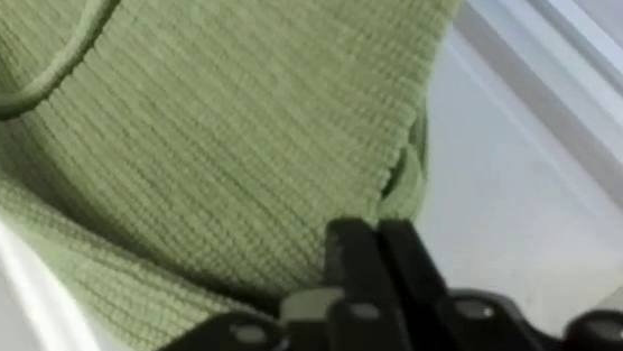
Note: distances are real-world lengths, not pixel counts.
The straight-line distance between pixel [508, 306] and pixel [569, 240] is 30.7 cm.
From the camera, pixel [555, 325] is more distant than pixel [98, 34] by 19.4 cm.
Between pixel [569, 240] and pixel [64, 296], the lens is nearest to pixel [64, 296].
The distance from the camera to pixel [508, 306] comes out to 13.3 cm.
